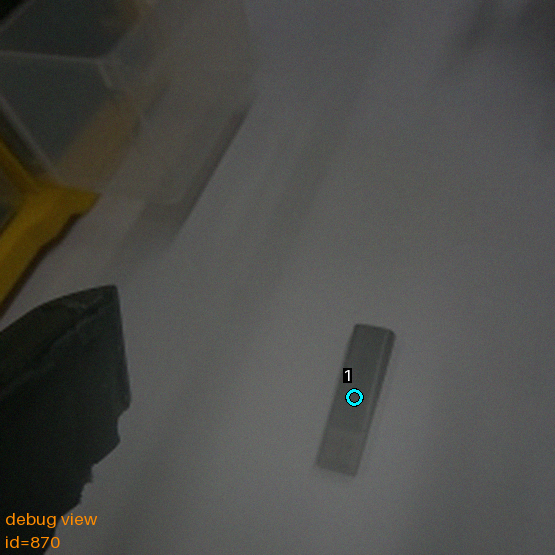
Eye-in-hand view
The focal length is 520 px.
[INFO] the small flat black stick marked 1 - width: 16 mm
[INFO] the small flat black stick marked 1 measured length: 62 mm
